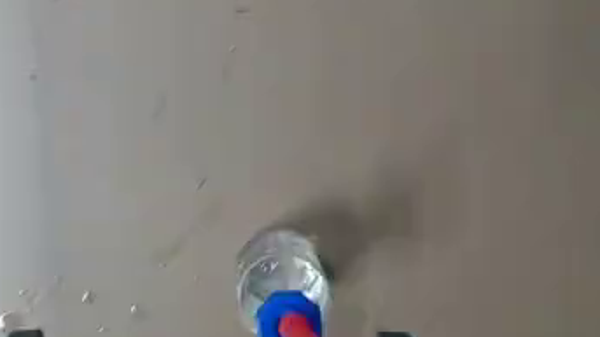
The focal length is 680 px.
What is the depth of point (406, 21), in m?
0.450
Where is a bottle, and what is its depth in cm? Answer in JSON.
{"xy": [282, 290], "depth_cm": 36.7}
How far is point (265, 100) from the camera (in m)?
0.451
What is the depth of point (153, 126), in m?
0.449
